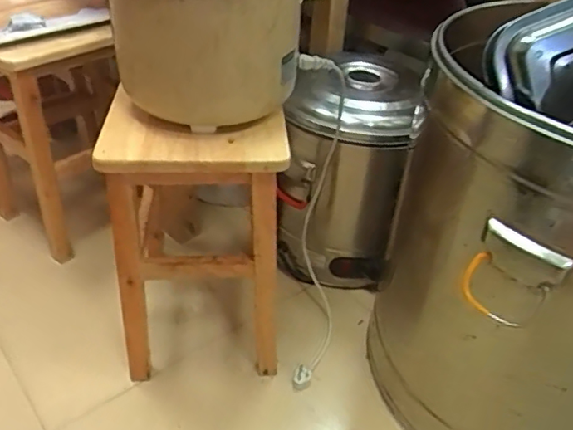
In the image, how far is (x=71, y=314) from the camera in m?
1.075

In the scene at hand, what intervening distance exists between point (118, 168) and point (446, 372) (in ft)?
1.773

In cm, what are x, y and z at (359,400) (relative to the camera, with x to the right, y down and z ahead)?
(12.8, 32.4, 96.4)

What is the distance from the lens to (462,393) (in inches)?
31.08

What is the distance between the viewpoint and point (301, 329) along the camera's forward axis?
109.9 cm

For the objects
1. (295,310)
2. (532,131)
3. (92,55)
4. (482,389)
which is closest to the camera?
(532,131)

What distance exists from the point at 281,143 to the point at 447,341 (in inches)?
14.21

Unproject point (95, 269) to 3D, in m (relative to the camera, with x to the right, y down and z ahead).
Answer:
(-0.412, 0.118, 1.194)

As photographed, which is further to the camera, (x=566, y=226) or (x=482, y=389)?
(x=482, y=389)

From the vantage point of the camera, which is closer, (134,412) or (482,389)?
(482,389)

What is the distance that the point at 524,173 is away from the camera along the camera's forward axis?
0.571 metres

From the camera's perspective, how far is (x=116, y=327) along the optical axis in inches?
40.78

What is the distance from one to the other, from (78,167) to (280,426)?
2.238ft

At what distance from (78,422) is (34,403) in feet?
0.315

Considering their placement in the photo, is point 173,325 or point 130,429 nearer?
point 130,429

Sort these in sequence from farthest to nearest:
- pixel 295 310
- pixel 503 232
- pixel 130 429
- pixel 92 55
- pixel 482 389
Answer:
pixel 295 310, pixel 92 55, pixel 130 429, pixel 482 389, pixel 503 232

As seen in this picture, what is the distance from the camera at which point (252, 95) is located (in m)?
0.702

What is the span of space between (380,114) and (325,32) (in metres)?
0.441

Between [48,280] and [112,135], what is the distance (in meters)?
0.572

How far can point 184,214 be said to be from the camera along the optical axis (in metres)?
1.265

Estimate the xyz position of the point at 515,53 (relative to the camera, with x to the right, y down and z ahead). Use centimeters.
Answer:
(23.5, -16.6, 56.7)

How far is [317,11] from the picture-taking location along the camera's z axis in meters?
1.300

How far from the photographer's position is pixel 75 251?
125.1 centimetres
